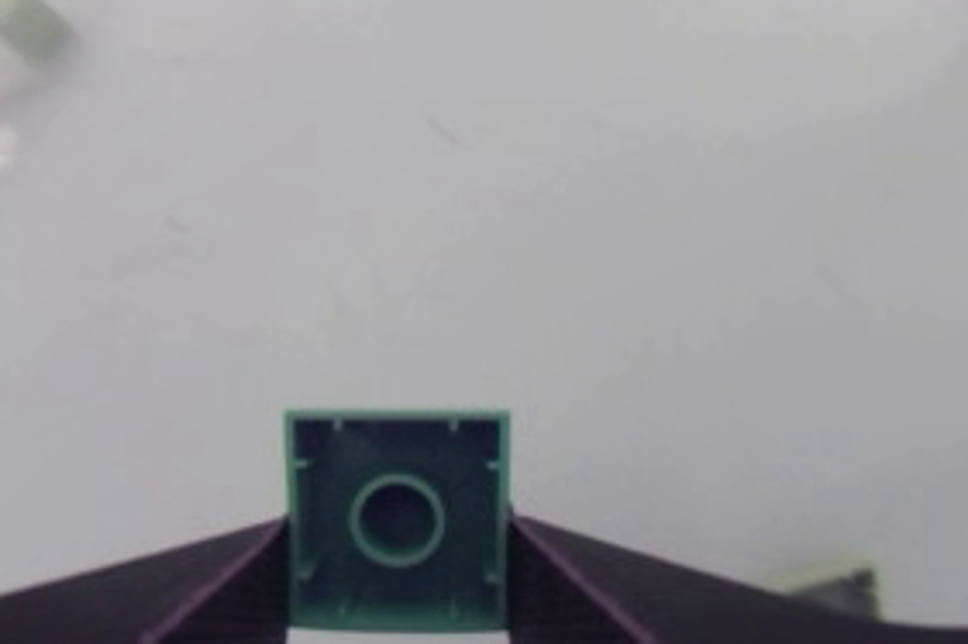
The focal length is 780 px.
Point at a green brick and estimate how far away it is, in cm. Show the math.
Pixel: (401, 518)
Opposite edges: (287, 523), (508, 523)
Apparent span = 508 − 287 = 221 px
Real span ≈ 3.1 cm
Depth = focal length × real span / apparent span = 780 × 3.1 / 221 = 10.9 cm
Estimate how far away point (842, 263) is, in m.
0.190
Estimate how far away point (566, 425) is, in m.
0.204
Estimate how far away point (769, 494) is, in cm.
18.4
